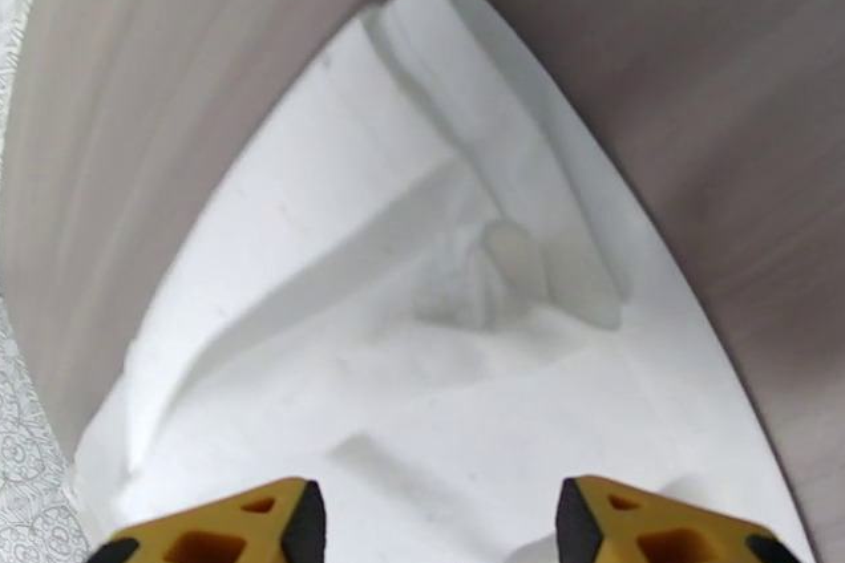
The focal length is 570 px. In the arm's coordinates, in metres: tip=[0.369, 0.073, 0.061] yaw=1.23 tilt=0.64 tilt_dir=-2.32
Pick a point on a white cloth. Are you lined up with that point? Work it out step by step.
White cloth: at (395, 315)
Where the gripper would land if it went straight down: (575, 393)
Offset right in the image ≈ -0.053 m
Offset up in the image ≈ 0.010 m
Image right, in the arm's axes = (cos(yaw), sin(yaw)) = (cos(1.23), sin(1.23)) = (0.334, 0.942)
Image up, in the arm's axes = (-sin(yaw), cos(yaw)) = (-0.942, 0.334)
Move = offset right × image right + offset up × image up = -0.053 × (0.334, 0.942) + 0.010 × (-0.942, 0.334) = (-0.027, -0.047) m
Goal = tip + move = (0.369, 0.073) + (-0.027, -0.047) = (0.342, 0.026) m
Distance to move = √((-0.027)² + (-0.047)²) = 0.054 m
Lined up (within 0.02 m)? 0.054 ≥ 0.02, so no
